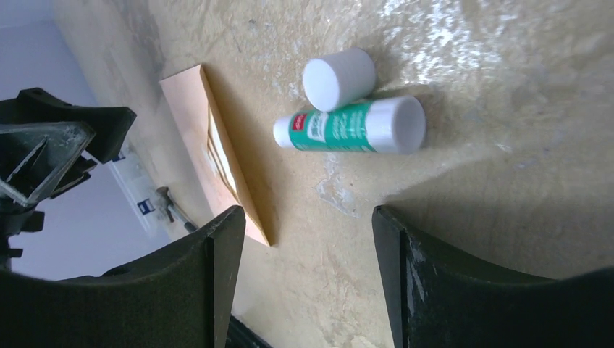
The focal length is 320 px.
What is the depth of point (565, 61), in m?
0.077
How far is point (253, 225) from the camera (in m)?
0.274
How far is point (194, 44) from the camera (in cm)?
22.5
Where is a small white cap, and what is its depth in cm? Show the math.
Pixel: (395, 123)
Edges: (395, 97), (395, 153)
Span in the image = 153 − 97 = 56 px
Physical span ≈ 1.8 cm
Distance from the camera = focal length × physical span ÷ span in the image = 320 × 1.8 ÷ 56 = 10.3 cm
